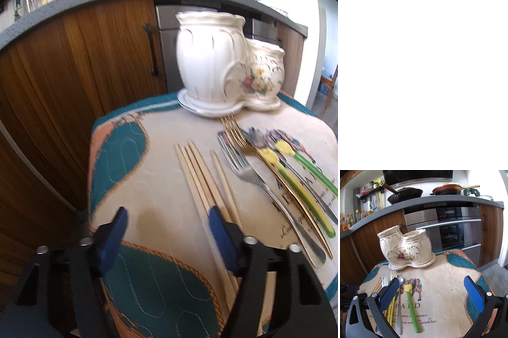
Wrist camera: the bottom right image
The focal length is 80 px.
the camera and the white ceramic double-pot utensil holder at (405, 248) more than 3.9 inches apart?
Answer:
Yes
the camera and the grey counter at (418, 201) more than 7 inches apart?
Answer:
Yes
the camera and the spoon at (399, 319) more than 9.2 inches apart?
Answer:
No
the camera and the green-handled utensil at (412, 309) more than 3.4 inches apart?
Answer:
Yes
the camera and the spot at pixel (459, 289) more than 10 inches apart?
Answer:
No
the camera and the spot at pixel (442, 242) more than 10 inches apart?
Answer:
Yes
